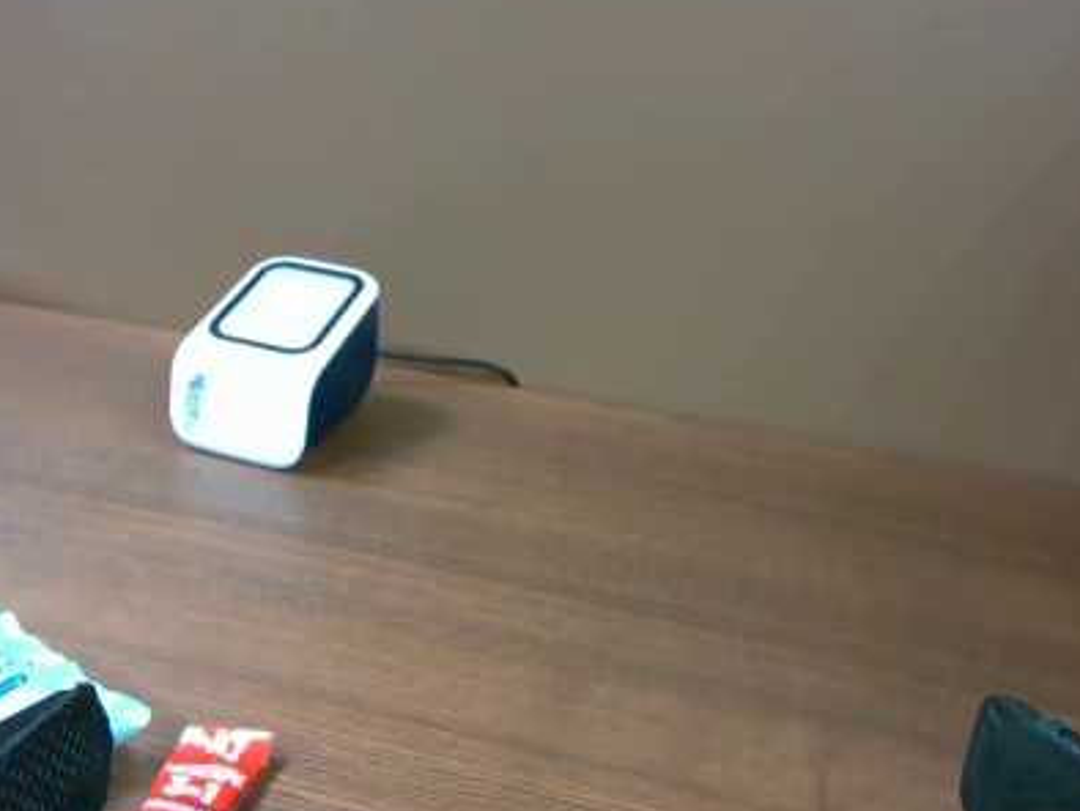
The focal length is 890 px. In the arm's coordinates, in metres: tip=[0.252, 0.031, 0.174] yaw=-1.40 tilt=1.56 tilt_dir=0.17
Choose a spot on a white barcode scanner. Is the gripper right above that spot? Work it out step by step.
White barcode scanner: at (275, 360)
Spot straight below the gripper: below the image
Gap right in the image ≈ -0.135 m
Gap up in the image ≈ 0.387 m
Image right, in the arm's axes = (cos(yaw), sin(yaw)) = (cos(-1.40), sin(-1.40)) = (0.170, -0.985)
Image up, in the arm's axes = (-sin(yaw), cos(yaw)) = (0.985, 0.170)
Move = gap right × image right + gap up × image up = -0.135 × (0.170, -0.985) + 0.387 × (0.985, 0.170) = (0.358, 0.199) m
Target = tip + move = (0.252, 0.031) + (0.358, 0.199) = (0.610, 0.230) m
Length of the move = √(0.358² + 0.199²) = 0.410 m
Lined up (within 0.02 m)? 0.410 ≥ 0.02, so no
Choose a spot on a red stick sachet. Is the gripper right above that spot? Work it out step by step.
Red stick sachet: at (220, 760)
Spot straight below the gripper: below the image
Gap right in the image ≈ -0.091 m
Gap up in the image ≈ 0.153 m
Image right, in the arm's axes = (cos(yaw), sin(yaw)) = (cos(-1.40), sin(-1.40)) = (0.170, -0.985)
Image up, in the arm's axes = (-sin(yaw), cos(yaw)) = (0.985, 0.170)
Move = gap right × image right + gap up × image up = -0.091 × (0.170, -0.985) + 0.153 × (0.985, 0.170) = (0.135, 0.116) m
Target = tip + move = (0.252, 0.031) + (0.135, 0.116) = (0.387, 0.147) m
Length of the move = √(0.135² + 0.116²) = 0.178 m
Lined up (within 0.02 m)? 0.178 ≥ 0.02, so no
